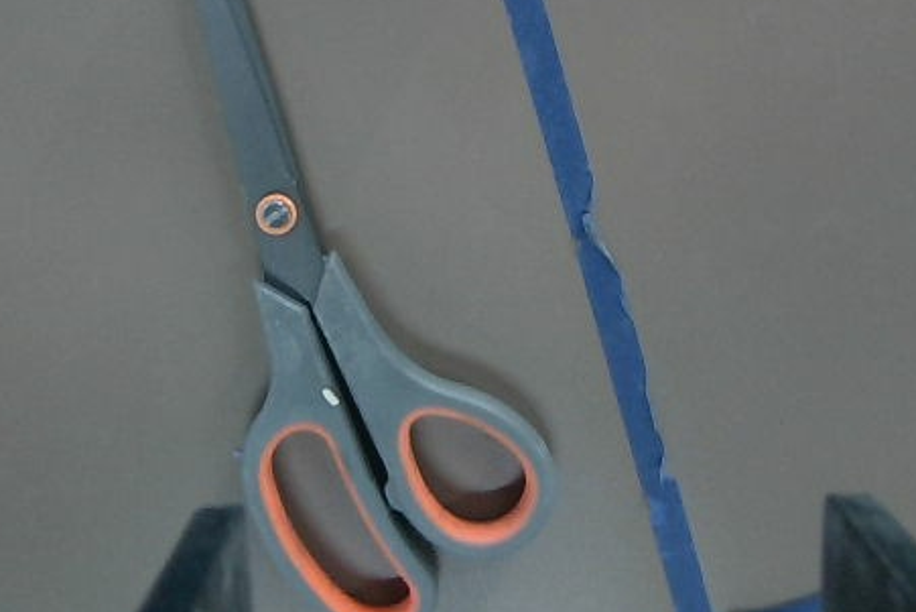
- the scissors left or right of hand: left
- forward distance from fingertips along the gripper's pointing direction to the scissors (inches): 3.6
